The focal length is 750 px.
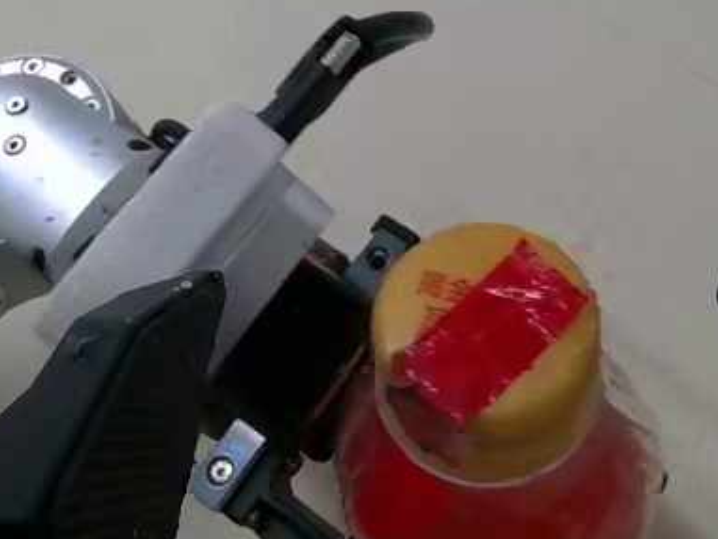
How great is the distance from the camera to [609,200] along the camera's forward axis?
308mm

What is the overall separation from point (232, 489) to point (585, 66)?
277 millimetres

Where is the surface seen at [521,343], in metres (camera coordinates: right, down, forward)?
(0.022, 0.010, 0.099)

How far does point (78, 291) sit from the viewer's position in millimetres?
128

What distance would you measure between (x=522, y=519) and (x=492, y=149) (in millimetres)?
231

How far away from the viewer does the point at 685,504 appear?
23.6 cm

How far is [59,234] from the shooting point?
18.2 cm

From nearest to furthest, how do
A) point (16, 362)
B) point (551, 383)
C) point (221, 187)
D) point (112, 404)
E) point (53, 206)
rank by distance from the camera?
point (112, 404), point (551, 383), point (221, 187), point (53, 206), point (16, 362)

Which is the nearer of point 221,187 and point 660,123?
point 221,187

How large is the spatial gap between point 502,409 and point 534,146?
25.4cm

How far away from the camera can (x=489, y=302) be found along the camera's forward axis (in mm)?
102

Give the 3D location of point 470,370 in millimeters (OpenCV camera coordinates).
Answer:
(15, 13, 98)

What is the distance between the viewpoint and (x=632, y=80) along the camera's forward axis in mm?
344

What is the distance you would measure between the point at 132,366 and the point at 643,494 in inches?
4.28

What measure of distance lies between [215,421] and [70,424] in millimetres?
110

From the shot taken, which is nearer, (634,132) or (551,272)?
(551,272)

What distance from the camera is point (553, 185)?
0.318 metres

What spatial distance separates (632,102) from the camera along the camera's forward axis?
0.335m

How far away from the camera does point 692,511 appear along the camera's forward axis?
0.235 meters

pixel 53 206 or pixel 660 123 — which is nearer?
pixel 53 206

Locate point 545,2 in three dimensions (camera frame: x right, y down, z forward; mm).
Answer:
(100, -143, 386)

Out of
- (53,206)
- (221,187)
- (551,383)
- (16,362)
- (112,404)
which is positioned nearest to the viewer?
(112,404)
